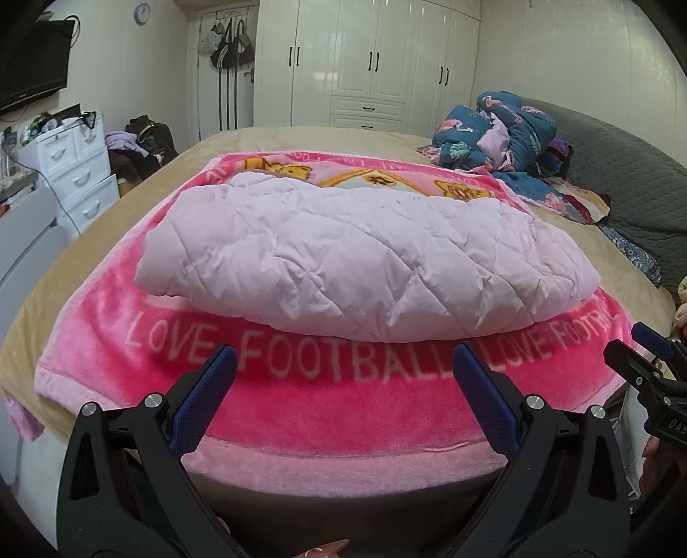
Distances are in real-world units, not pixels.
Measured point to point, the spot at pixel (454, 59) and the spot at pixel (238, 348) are 127.7 inches apart.
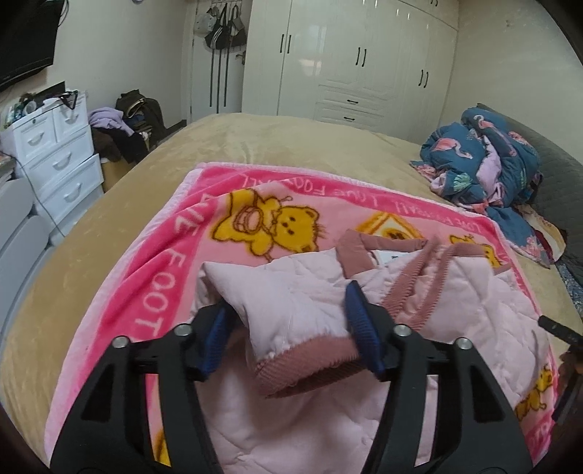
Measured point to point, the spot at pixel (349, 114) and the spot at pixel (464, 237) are 83.3 inches apart.
